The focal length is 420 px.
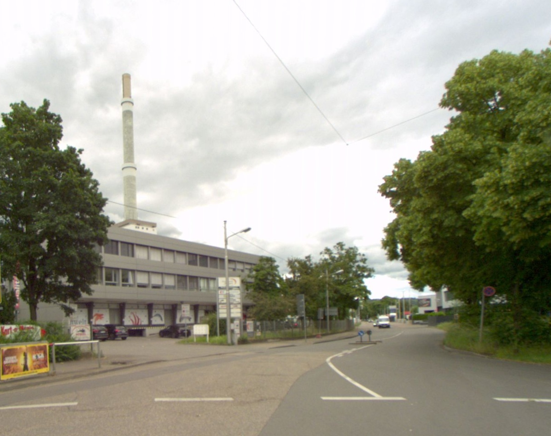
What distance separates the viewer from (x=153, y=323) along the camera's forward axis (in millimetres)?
51004

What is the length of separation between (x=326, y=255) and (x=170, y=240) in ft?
114

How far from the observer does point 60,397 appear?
8048mm

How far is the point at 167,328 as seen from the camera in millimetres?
51084

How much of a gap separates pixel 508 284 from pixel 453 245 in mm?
3725

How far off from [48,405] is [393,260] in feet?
87.2

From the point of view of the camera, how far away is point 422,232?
21646mm

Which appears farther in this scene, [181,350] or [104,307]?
[104,307]

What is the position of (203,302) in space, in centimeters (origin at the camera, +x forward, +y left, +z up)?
(5862, 1012, -1158)

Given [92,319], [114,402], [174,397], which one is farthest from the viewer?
[92,319]

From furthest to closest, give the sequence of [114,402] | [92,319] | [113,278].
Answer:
[113,278]
[92,319]
[114,402]

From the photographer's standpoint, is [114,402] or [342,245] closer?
[114,402]

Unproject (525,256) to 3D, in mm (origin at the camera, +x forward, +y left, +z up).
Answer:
(20120, -9395, -1833)

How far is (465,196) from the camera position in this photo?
23.9 meters

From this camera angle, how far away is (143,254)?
160ft

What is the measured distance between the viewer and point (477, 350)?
852 inches

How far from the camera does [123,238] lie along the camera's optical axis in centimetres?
4548

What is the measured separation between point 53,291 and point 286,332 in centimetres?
2698

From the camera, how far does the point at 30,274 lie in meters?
15.1

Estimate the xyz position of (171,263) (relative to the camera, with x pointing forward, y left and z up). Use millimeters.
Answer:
(52565, 13164, -5337)

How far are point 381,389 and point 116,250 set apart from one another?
43813mm

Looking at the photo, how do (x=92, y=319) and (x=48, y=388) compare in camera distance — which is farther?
(x=92, y=319)

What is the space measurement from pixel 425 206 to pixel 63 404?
61.0ft
